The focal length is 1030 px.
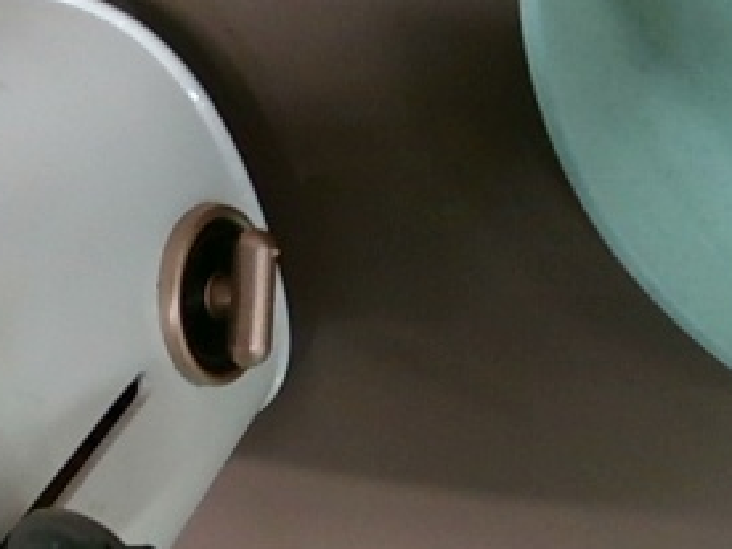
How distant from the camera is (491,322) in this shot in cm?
25.5

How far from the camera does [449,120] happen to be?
22.5cm

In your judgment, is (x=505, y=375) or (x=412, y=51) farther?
(x=505, y=375)

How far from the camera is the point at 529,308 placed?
0.25 m

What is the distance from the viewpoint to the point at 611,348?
24.8 cm

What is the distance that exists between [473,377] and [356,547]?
0.09 m

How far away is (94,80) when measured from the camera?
202 millimetres

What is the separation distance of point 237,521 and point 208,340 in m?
0.15

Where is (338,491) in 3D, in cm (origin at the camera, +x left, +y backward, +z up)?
(0.9, -31.6, -6.6)

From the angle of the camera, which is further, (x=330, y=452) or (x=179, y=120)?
(x=330, y=452)

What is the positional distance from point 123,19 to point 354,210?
7.2cm

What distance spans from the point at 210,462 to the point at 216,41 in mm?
97

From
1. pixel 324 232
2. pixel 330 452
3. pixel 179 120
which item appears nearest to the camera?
pixel 179 120

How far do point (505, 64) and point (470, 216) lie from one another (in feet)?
0.13

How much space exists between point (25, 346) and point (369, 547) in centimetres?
18.0

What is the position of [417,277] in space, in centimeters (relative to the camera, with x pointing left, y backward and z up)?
(-1.2, -25.5, -0.1)

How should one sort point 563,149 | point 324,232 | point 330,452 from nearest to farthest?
point 563,149, point 324,232, point 330,452

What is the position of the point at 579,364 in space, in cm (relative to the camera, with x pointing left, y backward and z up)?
(-4.9, -25.3, -2.1)

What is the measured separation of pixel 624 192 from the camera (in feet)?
0.65

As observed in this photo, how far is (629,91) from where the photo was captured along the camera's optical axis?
193 millimetres

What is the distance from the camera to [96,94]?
0.660 ft

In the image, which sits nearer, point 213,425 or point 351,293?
point 213,425

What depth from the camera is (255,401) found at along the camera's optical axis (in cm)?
25.3
